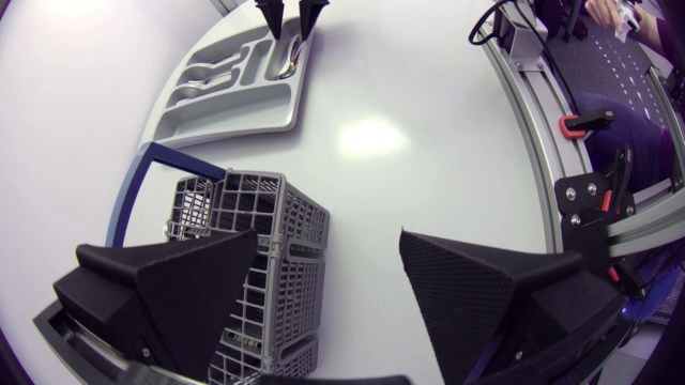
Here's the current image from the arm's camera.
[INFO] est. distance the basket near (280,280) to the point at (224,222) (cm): 7.0
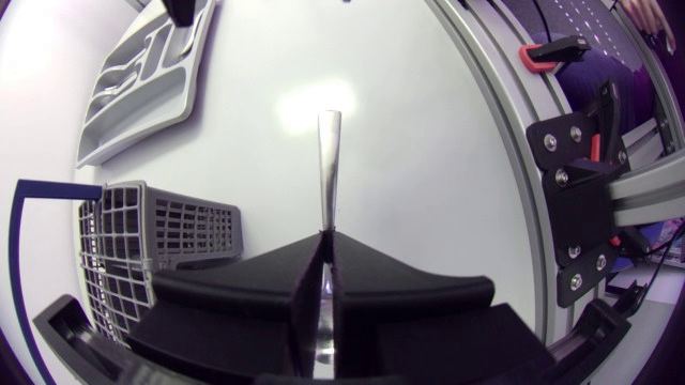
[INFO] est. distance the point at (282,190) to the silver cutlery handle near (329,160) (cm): 12.4
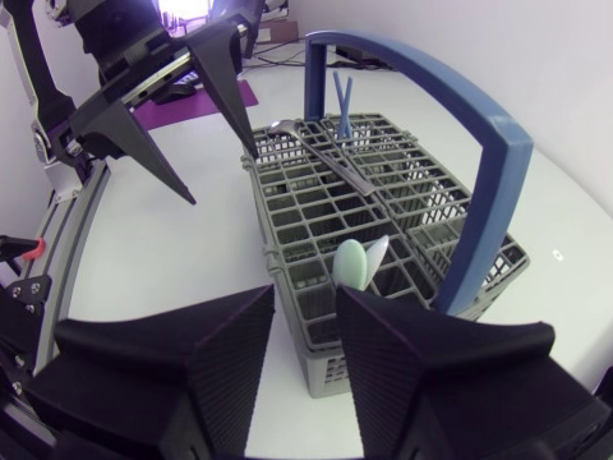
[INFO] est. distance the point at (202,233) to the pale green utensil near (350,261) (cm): 25.8
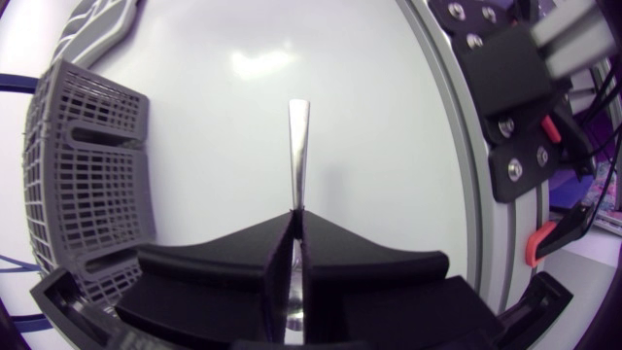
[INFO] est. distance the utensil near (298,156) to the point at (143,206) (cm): 16.3
